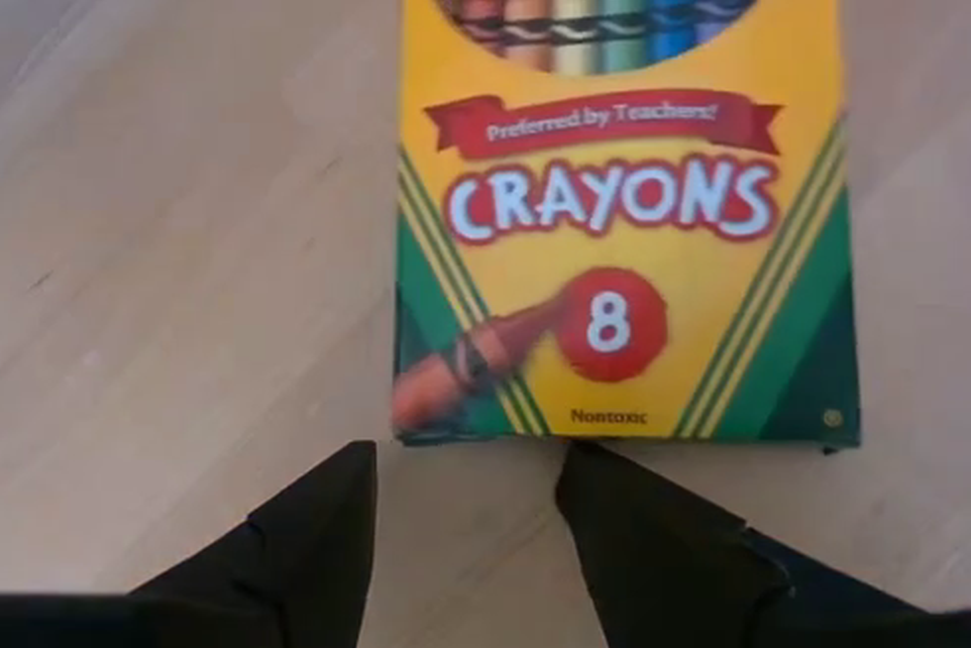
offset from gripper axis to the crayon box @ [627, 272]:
right 22 mm, up 34 mm
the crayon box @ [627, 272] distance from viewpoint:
98 mm
